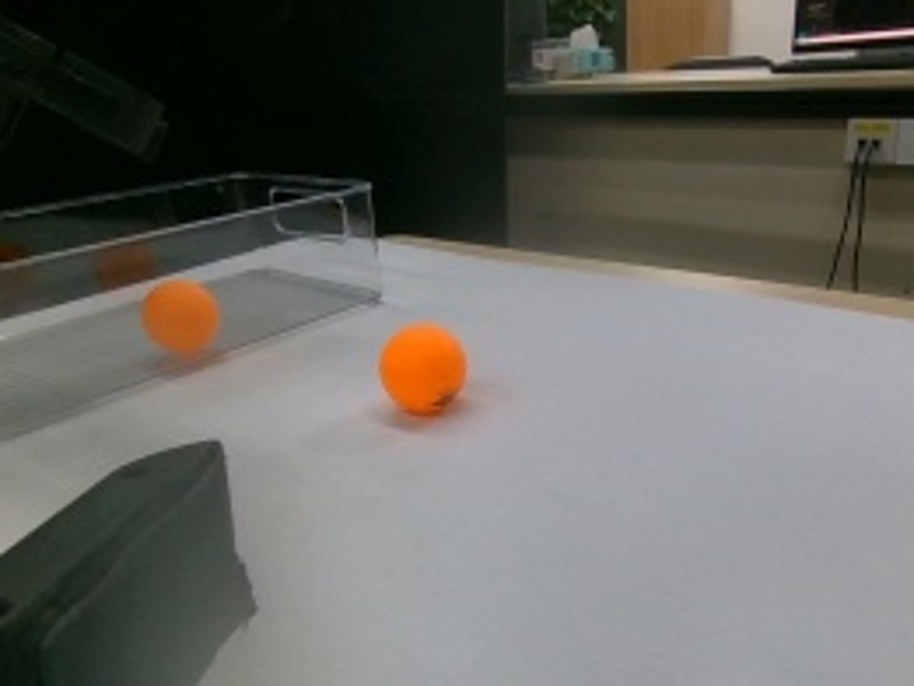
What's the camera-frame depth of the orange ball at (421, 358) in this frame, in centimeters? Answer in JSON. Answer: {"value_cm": 33.4}
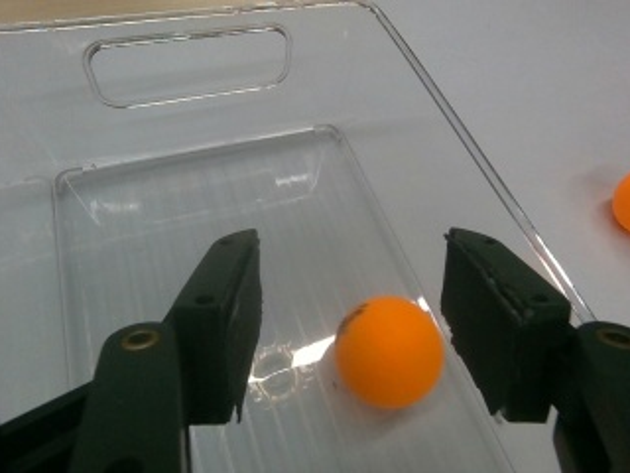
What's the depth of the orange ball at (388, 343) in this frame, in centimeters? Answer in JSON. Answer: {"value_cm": 15.2}
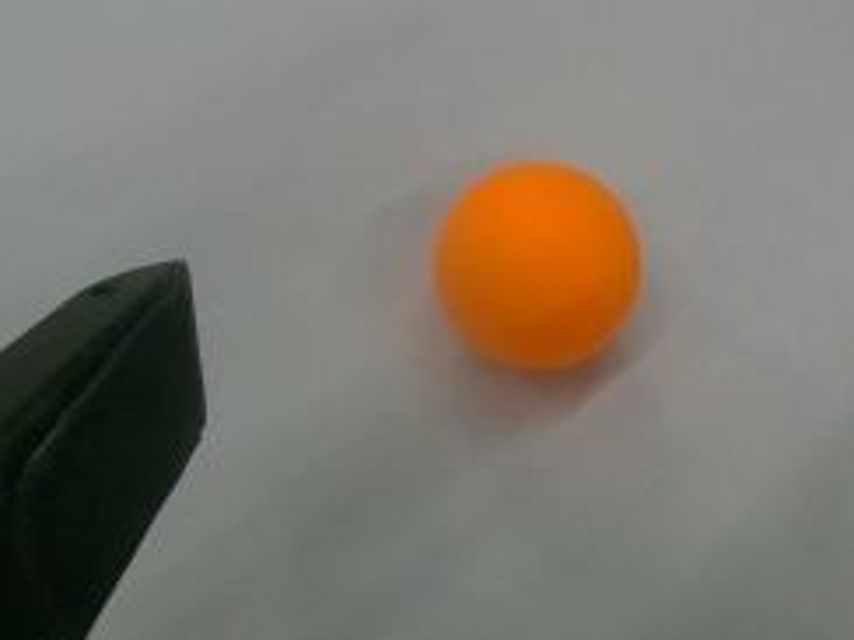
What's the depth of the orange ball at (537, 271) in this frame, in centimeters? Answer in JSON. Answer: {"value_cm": 13.3}
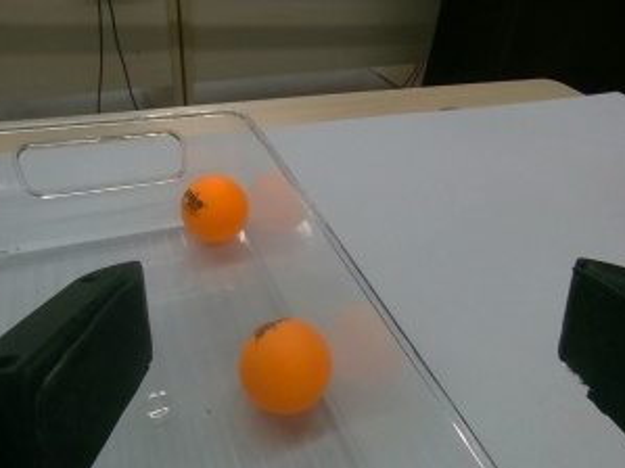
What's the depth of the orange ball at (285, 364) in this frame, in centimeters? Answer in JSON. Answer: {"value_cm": 18.3}
